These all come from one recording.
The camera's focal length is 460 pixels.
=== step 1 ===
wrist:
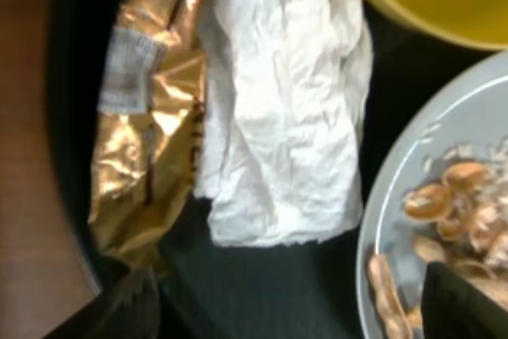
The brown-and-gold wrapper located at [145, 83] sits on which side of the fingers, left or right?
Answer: left
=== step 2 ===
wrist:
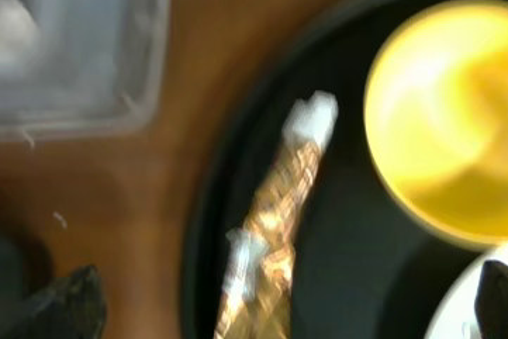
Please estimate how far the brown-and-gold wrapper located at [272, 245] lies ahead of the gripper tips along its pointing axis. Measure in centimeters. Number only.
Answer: 11.3
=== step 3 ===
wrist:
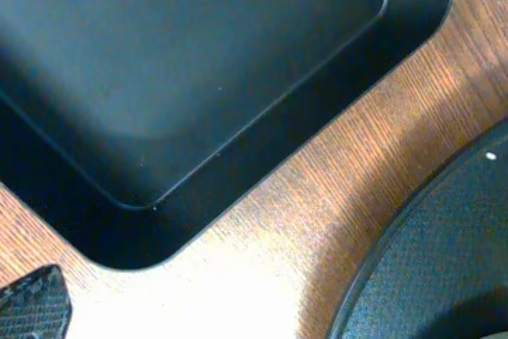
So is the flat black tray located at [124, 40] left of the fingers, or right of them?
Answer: left
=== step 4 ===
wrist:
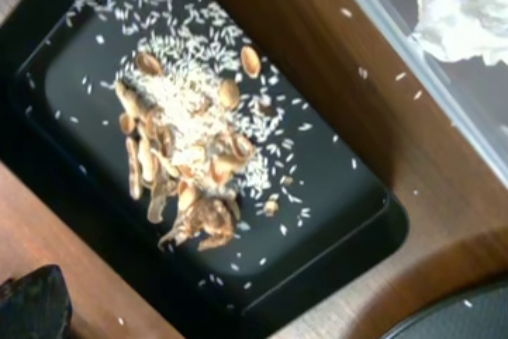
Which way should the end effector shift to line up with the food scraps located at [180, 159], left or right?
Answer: left
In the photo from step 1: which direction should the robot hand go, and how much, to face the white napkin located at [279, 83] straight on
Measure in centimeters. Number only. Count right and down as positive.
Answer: -0.5, -1.4
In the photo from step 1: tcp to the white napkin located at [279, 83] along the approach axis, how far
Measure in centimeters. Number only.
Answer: 8.3
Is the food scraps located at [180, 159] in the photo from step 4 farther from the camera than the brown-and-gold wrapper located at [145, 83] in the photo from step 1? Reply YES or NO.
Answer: YES.
